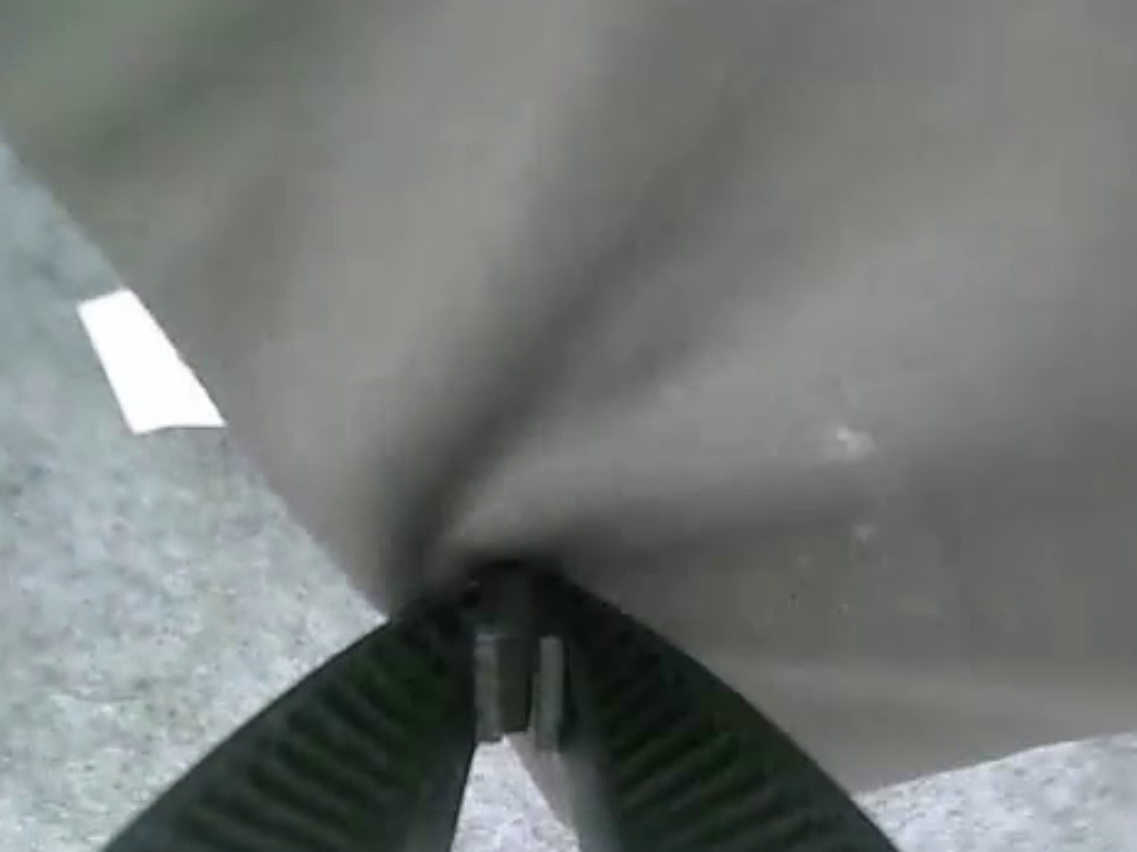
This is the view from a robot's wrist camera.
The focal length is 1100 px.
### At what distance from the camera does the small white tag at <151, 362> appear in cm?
About 12 cm

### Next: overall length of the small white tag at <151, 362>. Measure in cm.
About 2 cm

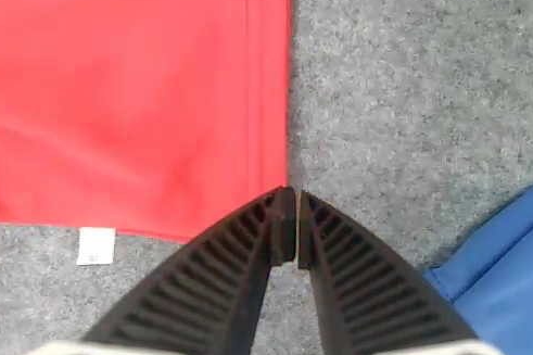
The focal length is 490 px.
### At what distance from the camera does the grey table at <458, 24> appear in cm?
About 23 cm

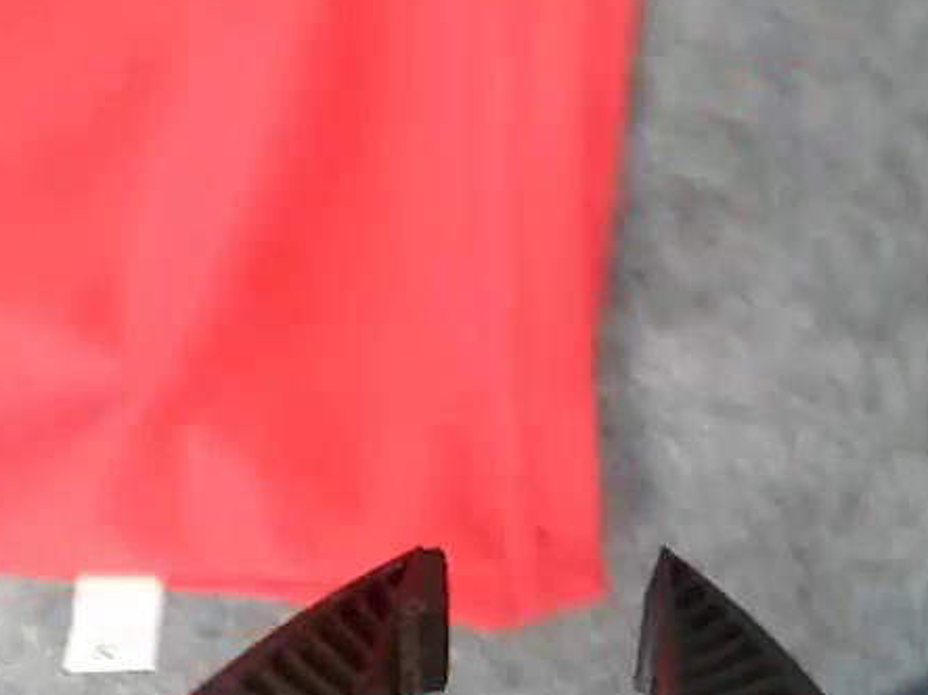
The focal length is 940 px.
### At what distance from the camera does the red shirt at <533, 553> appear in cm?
About 18 cm

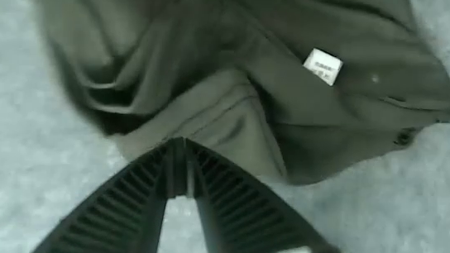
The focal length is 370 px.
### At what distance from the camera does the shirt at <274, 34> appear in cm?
About 18 cm

